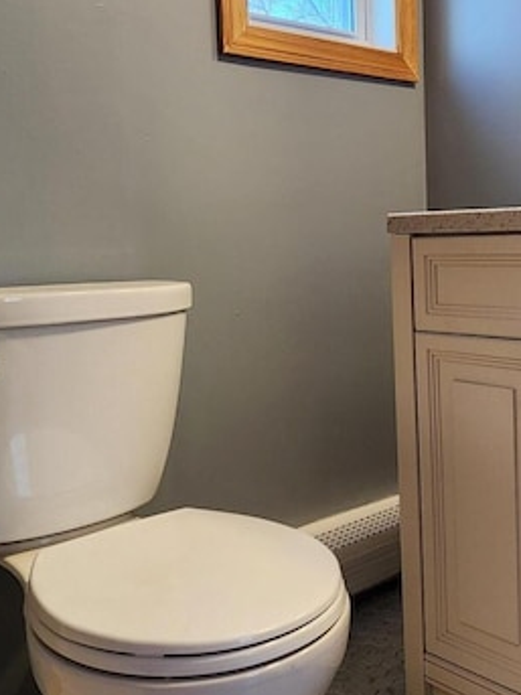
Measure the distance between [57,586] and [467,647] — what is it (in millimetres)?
618

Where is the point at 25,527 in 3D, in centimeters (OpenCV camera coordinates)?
(-31, 24, 122)

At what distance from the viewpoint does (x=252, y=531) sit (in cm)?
111

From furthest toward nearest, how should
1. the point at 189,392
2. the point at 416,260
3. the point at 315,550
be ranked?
the point at 189,392 → the point at 416,260 → the point at 315,550

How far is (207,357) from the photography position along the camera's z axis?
1.62m

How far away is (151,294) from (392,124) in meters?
0.89

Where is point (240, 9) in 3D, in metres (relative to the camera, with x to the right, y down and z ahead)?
(-0.04, -0.67, 1.57)

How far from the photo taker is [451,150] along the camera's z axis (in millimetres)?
1876

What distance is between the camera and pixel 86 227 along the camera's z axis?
4.75ft

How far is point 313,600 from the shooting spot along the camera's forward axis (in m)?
0.90

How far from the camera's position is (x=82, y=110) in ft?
4.67

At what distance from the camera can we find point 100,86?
144 cm

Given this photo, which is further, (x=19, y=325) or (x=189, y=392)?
(x=189, y=392)

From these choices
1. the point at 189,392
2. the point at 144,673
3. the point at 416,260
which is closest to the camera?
the point at 144,673

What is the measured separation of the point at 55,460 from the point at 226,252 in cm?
58

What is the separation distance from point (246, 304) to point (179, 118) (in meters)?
0.39

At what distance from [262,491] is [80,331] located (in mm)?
669

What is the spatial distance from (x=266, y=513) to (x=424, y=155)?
3.03ft

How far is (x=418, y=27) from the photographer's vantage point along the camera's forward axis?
74.0 inches

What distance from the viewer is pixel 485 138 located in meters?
1.78

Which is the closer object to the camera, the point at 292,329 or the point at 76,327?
the point at 76,327

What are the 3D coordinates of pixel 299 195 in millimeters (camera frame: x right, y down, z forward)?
(87, -328, 1719)
